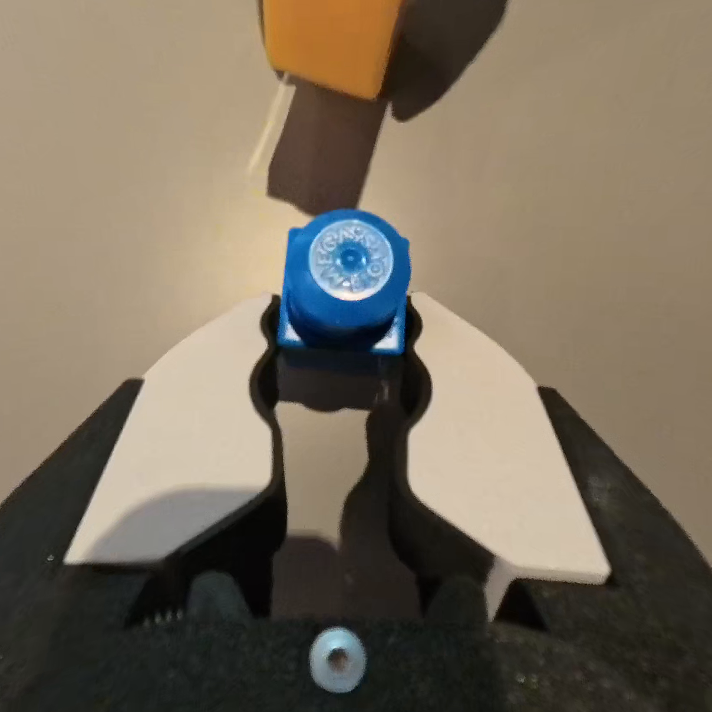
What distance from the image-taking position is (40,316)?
0.477 feet

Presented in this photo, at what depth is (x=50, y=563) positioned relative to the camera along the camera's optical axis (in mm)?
62

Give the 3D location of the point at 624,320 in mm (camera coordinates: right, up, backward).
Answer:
(98, 14, -176)

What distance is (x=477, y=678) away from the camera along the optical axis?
5.0 cm

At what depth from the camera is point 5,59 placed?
15.2 cm

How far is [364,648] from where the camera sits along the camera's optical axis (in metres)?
0.05

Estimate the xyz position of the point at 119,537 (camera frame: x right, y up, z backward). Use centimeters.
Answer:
(-3.2, -2.4, -6.5)

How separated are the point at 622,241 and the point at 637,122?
5.1 centimetres

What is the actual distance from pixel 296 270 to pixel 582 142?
0.478 ft

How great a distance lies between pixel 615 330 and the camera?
17.5 cm

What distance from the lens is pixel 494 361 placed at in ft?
0.33

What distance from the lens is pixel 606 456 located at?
3.19 inches

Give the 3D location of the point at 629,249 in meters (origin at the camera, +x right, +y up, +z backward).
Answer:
(0.103, 0.041, -0.180)

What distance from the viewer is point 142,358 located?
149 mm
